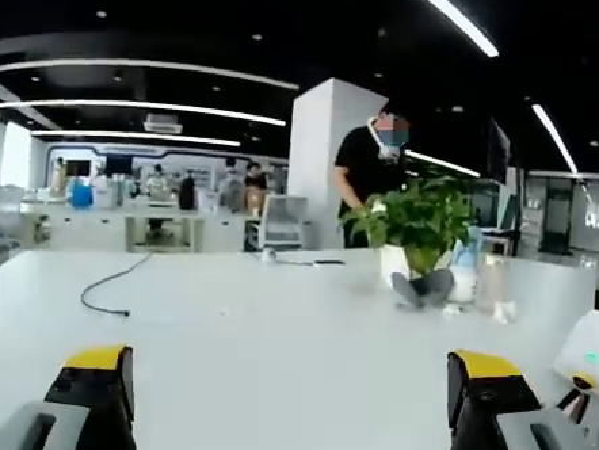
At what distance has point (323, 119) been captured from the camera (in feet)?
10.412

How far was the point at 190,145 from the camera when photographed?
4469 mm

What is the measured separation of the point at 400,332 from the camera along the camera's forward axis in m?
0.512

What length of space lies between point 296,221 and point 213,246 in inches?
33.55

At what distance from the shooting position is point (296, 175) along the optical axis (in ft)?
12.079

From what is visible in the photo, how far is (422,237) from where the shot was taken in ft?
2.299

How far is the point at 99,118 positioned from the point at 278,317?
525.3cm

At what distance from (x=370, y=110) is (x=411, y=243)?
2.922 m

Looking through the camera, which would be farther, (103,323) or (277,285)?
(277,285)

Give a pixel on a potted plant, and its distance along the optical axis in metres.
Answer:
(416, 228), 0.702 metres

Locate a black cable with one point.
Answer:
(84, 294)

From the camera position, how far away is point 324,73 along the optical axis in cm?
309.8

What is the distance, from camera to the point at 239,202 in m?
3.405

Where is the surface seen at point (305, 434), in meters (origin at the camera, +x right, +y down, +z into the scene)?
(0.008, 0.230, 0.254)

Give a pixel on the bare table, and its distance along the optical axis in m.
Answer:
(254, 320), 0.545 m

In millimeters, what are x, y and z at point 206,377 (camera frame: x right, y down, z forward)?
(-126, 211, 341)

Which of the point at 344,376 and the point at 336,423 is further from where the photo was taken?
the point at 344,376

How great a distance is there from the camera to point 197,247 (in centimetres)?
270.4

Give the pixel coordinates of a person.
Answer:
[369, 166]

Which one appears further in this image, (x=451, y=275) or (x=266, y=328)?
(x=451, y=275)

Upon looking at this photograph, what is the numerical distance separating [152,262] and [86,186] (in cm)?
246.4
